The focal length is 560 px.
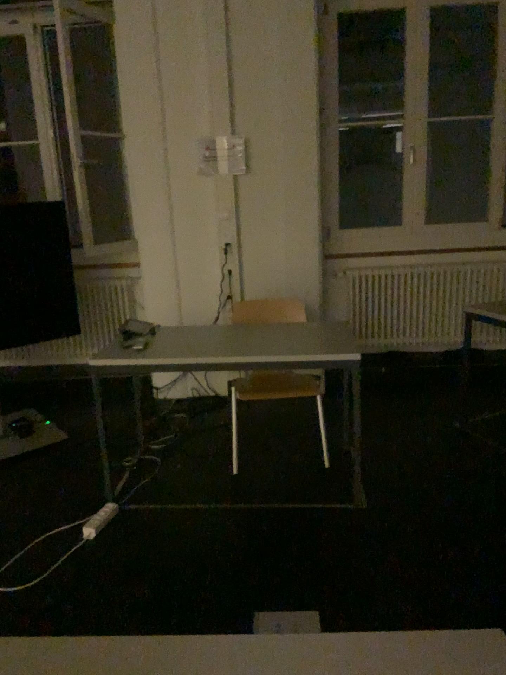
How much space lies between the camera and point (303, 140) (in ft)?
11.6

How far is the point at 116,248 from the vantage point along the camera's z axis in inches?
167

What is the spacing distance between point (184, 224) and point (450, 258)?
1944mm

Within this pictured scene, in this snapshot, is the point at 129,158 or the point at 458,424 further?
the point at 129,158

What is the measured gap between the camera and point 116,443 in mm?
3320

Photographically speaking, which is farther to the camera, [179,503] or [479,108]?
[479,108]

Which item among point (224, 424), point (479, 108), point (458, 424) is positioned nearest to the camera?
point (458, 424)

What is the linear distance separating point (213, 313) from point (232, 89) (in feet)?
4.64

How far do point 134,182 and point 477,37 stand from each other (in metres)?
2.56

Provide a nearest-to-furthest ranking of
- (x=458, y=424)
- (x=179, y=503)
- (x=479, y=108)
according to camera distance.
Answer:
(x=179, y=503), (x=458, y=424), (x=479, y=108)

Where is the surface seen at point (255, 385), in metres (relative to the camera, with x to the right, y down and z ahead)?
(0.02, 0.29, 2.93)

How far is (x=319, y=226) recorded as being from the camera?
3688 mm

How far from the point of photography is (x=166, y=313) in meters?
3.82

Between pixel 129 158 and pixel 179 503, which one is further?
pixel 129 158

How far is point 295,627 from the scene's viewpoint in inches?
72.8

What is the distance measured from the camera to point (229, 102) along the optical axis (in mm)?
3514

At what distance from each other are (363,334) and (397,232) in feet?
2.63

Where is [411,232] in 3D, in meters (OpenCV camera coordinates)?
(1.17, -0.72, 4.16)

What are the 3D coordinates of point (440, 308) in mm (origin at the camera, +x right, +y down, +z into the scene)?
(1380, -158, 4137)

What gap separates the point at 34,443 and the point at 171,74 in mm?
2393

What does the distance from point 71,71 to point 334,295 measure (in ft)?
8.17

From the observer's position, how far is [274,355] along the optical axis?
2508mm

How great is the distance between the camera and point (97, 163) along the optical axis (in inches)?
162
